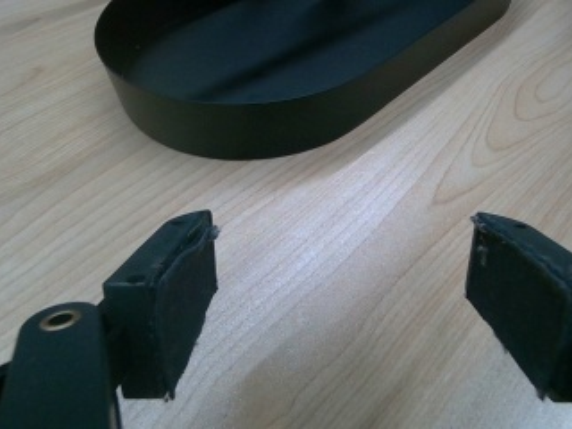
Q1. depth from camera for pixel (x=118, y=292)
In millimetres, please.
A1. 67 mm

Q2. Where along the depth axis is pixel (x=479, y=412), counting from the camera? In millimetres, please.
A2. 110 mm

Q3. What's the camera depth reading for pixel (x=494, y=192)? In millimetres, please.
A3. 159 mm

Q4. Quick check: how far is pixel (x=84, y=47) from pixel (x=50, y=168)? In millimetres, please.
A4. 106 mm

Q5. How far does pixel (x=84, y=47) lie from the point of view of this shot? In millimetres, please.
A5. 243 mm

